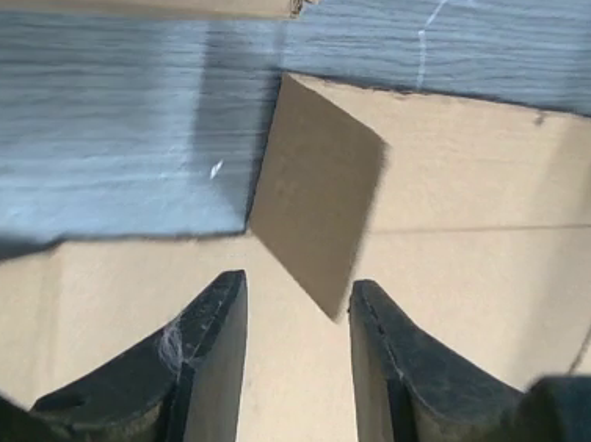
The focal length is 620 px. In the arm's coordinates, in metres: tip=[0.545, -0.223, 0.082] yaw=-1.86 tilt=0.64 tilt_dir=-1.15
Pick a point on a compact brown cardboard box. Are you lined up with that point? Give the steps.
Compact brown cardboard box: at (489, 213)
Where the gripper would land if lowered straight down: (193, 177)
Error right in the picture: about 0.138 m
Error up in the picture: about -0.047 m
Picture right, in the arm's axes = (cos(yaw), sin(yaw)) = (cos(-1.86), sin(-1.86)) = (-0.285, -0.958)
Picture up, in the arm's axes = (-sin(yaw), cos(yaw)) = (0.958, -0.285)
Move = error right * picture right + error up * picture up = 0.138 * (-0.285, -0.958) + (-0.047) * (0.958, -0.285) = (-0.084, -0.119) m
Goal = tip + move = (0.545, -0.223) + (-0.084, -0.119) = (0.461, -0.342) m
Length of the move = sqrt((-0.084)^2 + (-0.119)^2) = 0.146 m
Lined up (within 0.02 m)? 0.146 >= 0.02, so no
